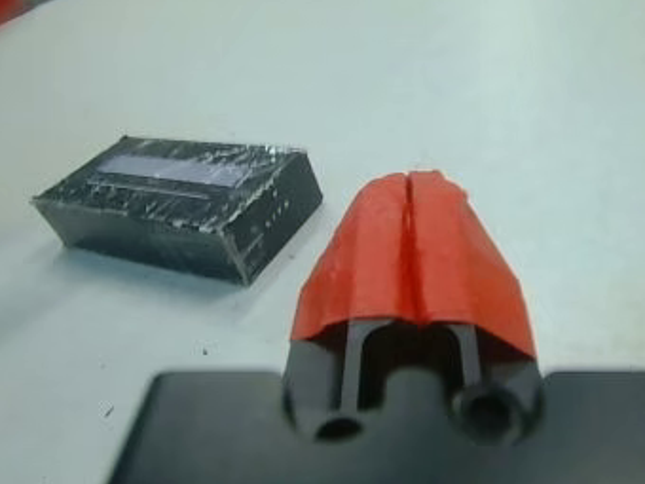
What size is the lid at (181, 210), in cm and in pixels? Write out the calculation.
Physical span ≈ 12.5 cm
Edges: (32, 201), (307, 218)
Span in pixels = √((307 - 32)² + (218 - 201)²) = 276 px
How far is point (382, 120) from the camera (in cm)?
29.3
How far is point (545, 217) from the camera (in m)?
0.202
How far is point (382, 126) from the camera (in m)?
0.287
